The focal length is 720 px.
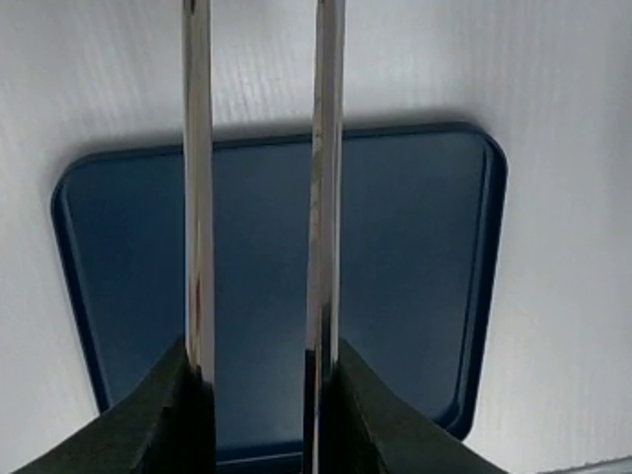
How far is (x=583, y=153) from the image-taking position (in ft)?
1.026

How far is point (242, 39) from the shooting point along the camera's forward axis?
0.874 feet

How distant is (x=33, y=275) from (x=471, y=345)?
0.685 ft

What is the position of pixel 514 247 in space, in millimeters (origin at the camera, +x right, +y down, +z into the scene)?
(91, 5, 331)

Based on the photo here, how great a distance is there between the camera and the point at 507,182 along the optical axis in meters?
0.314

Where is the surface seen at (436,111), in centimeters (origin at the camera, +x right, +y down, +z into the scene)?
(4.8, -5.0, 29.3)

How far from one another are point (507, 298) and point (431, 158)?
88 millimetres

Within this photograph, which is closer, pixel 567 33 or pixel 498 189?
pixel 567 33

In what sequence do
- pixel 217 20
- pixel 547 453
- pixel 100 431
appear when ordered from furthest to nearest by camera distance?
pixel 547 453
pixel 217 20
pixel 100 431

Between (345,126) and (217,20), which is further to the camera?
(345,126)

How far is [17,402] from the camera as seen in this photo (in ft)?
1.088

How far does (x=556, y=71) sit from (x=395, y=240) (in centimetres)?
9.5

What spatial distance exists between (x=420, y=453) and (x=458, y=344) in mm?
276

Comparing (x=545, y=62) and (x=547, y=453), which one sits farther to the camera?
(x=547, y=453)

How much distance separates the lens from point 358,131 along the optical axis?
0.291 m

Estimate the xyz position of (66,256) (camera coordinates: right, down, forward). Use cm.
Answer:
(-10.5, 0.8, 29.3)

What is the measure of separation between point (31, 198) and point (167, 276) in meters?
0.066

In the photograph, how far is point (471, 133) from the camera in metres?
0.297

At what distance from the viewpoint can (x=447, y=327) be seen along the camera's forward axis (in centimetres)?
34.8

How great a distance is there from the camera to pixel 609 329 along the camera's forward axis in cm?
36.6

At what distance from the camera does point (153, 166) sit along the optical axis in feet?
0.933

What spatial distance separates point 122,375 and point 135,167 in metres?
0.107

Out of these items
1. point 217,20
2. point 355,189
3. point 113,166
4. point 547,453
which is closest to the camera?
point 217,20
